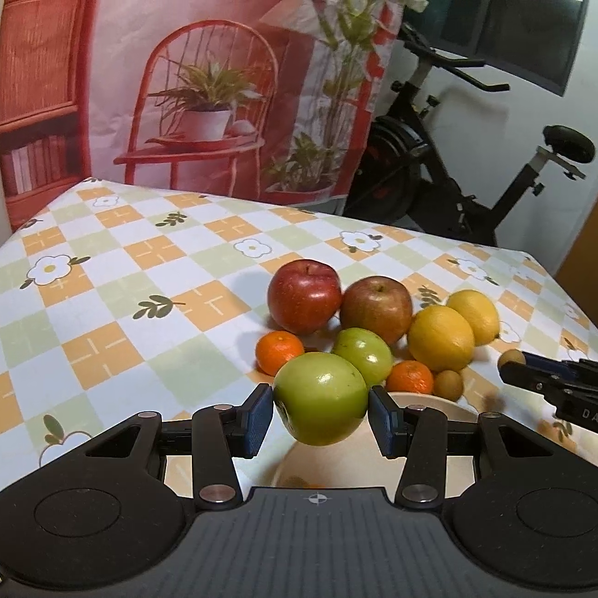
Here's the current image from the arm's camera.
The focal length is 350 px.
Measured side to side, is the green apple at [321, 395] larger than 3 inches? (yes/no) -> No.
How far does the exercise bike at [390, 190] lie from the point of view of this shot? Reply in plain English. -> About 54.0 inches from the camera.
Range to the bowl at [354, 462]? Reply in plain English. -> Close to 8.3 inches.
How far from the camera would you say the green apple at [321, 395] is? Reply in plain English. -> I'd estimate 5.5 inches.
